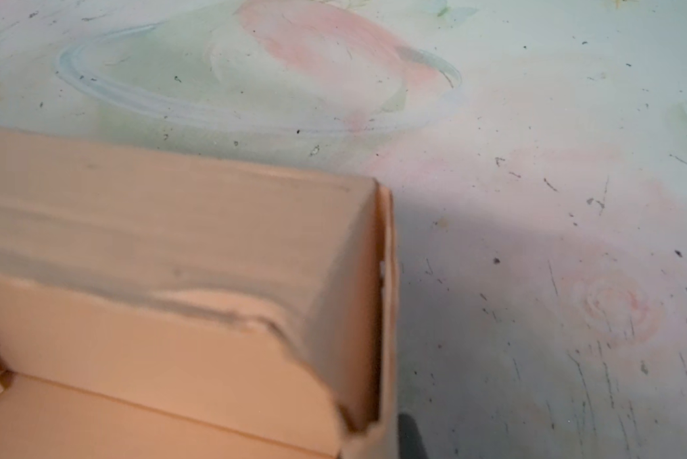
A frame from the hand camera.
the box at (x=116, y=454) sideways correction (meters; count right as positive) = -0.098
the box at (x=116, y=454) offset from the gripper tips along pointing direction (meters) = 0.044
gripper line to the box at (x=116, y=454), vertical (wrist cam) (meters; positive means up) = -0.074
